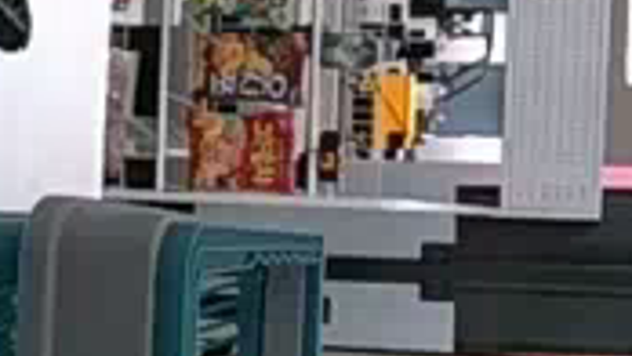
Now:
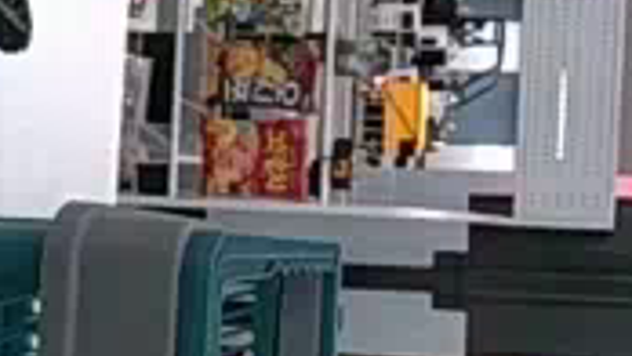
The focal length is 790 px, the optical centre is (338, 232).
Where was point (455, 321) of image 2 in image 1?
[443, 312]
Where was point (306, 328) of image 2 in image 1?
[290, 320]
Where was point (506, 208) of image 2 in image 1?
[493, 200]
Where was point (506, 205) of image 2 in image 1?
[493, 196]
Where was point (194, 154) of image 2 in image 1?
[181, 147]
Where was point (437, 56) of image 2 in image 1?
[426, 48]
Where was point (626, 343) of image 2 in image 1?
[613, 332]
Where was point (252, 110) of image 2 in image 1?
[239, 103]
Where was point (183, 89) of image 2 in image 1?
[169, 82]
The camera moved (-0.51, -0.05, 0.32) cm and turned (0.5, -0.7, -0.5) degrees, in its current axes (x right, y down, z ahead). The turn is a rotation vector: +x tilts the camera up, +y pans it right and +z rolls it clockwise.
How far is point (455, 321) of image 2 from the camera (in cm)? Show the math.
In image 1: (443, 312)
Lens distortion: small
Without the rotation = (443, 312) rotated by (-0.5, 0.7, 0.5) degrees = (452, 320)
Disparity in x = 452 - 455 = -3 px, too small to triangulate
Depth by eye ≈ 228.7 cm
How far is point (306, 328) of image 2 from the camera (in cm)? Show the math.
In image 1: (290, 320)
Lens distortion: small
Without the rotation = (290, 320) rotated by (-0.5, 0.7, 0.5) degrees = (299, 327)
Disparity in x = 299 - 306 = -7 px, too small to triangulate
Depth by eye ≈ 54.3 cm
